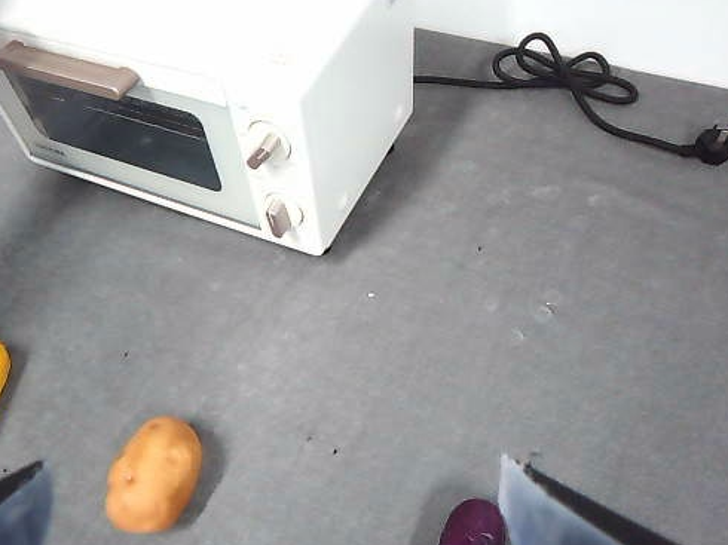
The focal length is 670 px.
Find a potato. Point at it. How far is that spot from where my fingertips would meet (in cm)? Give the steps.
Where the fingertips would meet: pixel (284, 477), depth ≈ 13.4 cm
Potato: pixel (146, 458), depth ≈ 49.1 cm
Ahead = object depth − fingertip depth = 49.1 − 13.4 = 35.7 cm
Right of the fingertips ≈ -10.2 cm
Down from the fingertips ≈ 5.4 cm
Total distance = √(ahead² + right² + down²) = √(35.7² + (-10.2)² + 5.4²) = 37.5 cm
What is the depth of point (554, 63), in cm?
69.7
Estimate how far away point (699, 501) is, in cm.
47.6
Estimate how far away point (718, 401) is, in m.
0.511
